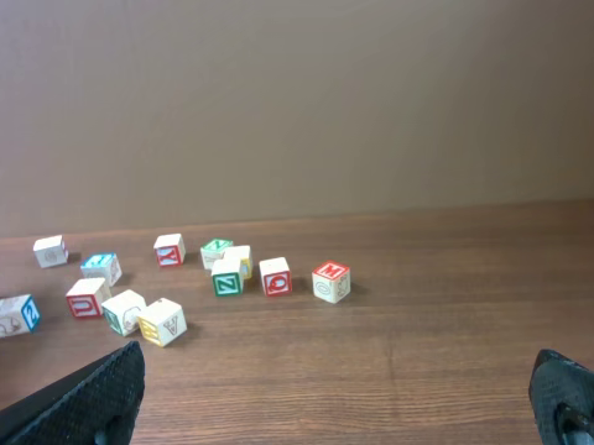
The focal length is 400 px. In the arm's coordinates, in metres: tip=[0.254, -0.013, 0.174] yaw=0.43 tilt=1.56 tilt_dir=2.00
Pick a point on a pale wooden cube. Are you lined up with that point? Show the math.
Pale wooden cube: pixel (161, 319)
Spot straight below the gripper: below the image
Error right in the image ≈ -0.171 m
Error up in the image ≈ 0.224 m
Image right, in the arm's axes = (cos(yaw), sin(yaw)) = (cos(0.43), sin(0.43)) = (0.909, 0.417)
Image up, in the arm's axes = (-sin(yaw), cos(yaw)) = (-0.417, 0.909)
Move = error right × image right + error up × image up = -0.171 × (0.909, 0.417) + 0.224 × (-0.417, 0.909) = (-0.249, 0.132) m
New position = tip + move = (0.254, -0.013) + (-0.249, 0.132) = (0.005, 0.119) m
Distance to move = √((-0.249)² + 0.132²) = 0.282 m
Lined up (within 0.02 m)? 0.282 ≥ 0.02, so no
